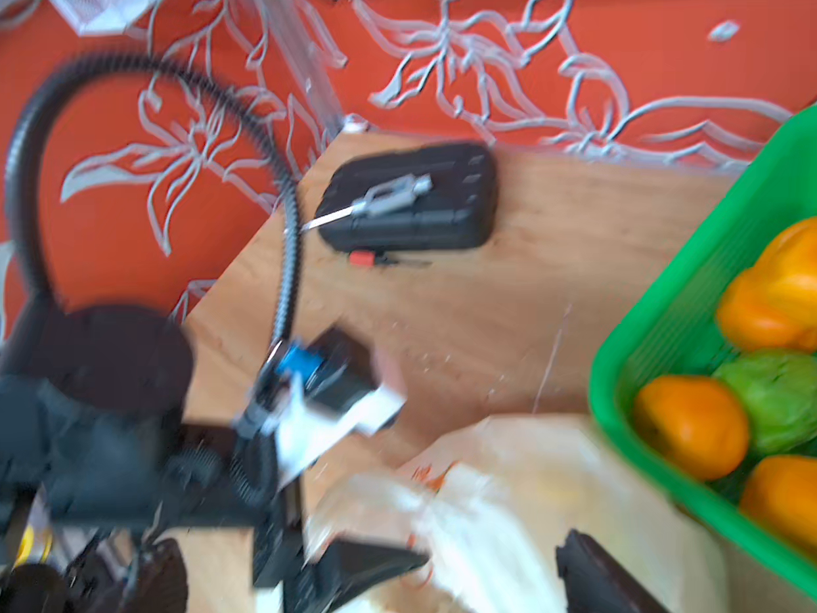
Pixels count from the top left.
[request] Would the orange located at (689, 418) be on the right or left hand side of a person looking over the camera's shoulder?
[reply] right
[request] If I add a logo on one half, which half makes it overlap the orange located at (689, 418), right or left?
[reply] right
